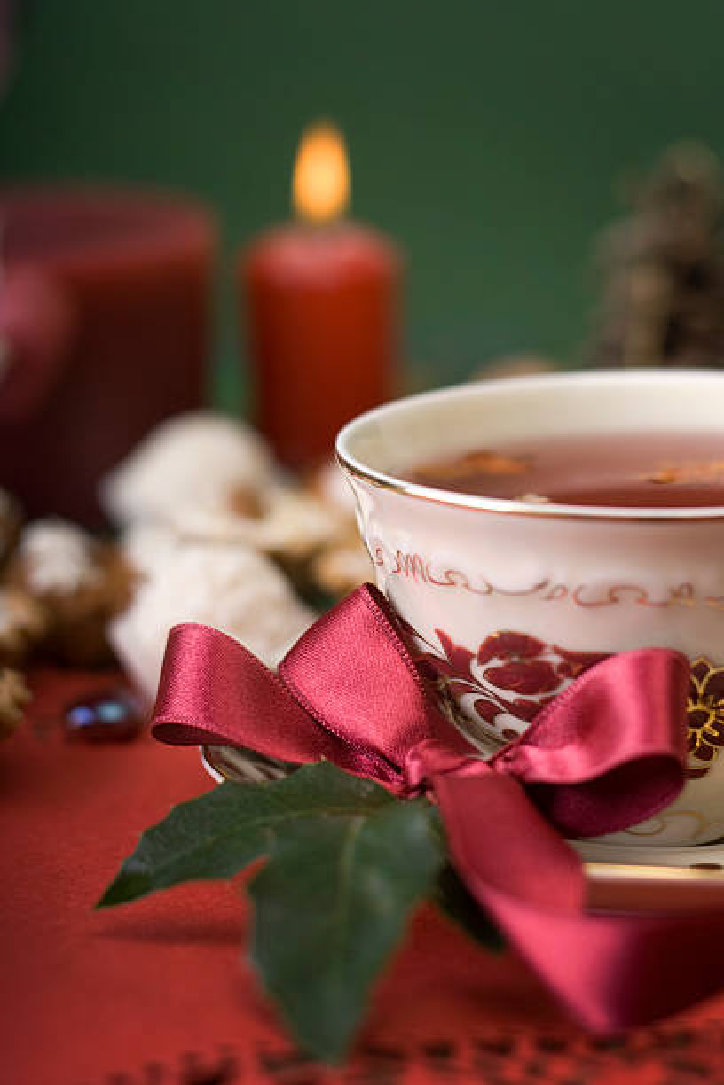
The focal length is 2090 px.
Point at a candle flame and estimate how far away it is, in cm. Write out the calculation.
Pixel: (322, 174)
Opposite edges: (318, 220), (323, 121)
Span in pixels = sqrt((323 - 318)**2 + (220 - 121)**2) = 99 px
Real span ~ 3.1 cm
Distance from the camera = focal length * real span / span in pixels = 2090 * 3.1 / 99 = 65.4 cm
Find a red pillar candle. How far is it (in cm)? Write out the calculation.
Pixel: (318, 309)
Opposite edges: (307, 465), (325, 124)
Span in pixels = sqrt((325 - 307)**2 + (465 - 124)**2) = 341 px
Real span ~ 10.3 cm
Distance from the camera = focal length * real span / span in pixels = 2090 * 10.3 / 341 = 63.1 cm
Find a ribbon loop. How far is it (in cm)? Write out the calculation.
Pixel: (474, 798)
Opposite edges: (171, 639), (629, 825)
Span in pixels = sqrt((629 - 171)**2 + (825 - 639)**2) = 494 px
Real span ~ 7.1 cm
Distance from the camera = focal length * real span / span in pixels = 2090 * 7.1 / 494 = 30.0 cm
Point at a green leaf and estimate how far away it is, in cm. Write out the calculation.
Pixel: (236, 827)
Opposite edges: (98, 905), (368, 780)
Span in pixels = sqrt((368 - 98)**2 + (905 - 780)**2) = 298 px
Real span ~ 4.1 cm
Distance from the camera = focal length * real span / span in pixels = 2090 * 4.1 / 298 = 28.8 cm
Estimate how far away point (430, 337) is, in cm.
83.6
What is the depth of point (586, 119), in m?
0.784
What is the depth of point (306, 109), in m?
0.790
